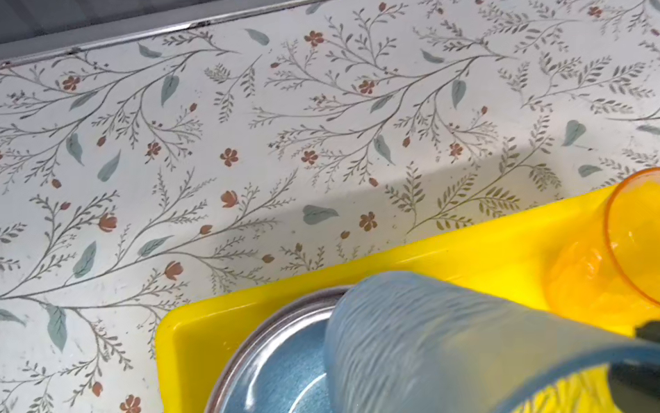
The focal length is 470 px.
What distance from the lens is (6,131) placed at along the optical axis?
485 mm

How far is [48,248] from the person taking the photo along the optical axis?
43.9cm

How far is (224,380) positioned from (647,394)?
19.3cm

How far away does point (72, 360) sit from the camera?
402 millimetres

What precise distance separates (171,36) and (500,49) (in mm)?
335

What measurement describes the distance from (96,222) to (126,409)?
0.509 feet

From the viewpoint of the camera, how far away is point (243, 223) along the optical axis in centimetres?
43.1

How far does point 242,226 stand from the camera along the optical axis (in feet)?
1.41

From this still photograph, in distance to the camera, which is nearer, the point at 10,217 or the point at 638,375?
the point at 638,375

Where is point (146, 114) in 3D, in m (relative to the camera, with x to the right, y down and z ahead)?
(-0.170, -0.080, 0.480)

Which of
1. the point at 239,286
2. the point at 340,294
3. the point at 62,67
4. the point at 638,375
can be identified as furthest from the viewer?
the point at 62,67

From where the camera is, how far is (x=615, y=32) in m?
0.47

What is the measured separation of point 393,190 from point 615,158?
8.49 inches

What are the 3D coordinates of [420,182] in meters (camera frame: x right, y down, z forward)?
(0.086, -0.020, 0.430)

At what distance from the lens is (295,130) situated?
0.46 metres

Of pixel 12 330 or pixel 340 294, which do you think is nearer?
pixel 340 294

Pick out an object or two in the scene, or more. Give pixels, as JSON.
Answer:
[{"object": "translucent blue tumbler", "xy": [444, 384]}]

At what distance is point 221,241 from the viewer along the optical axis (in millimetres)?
427
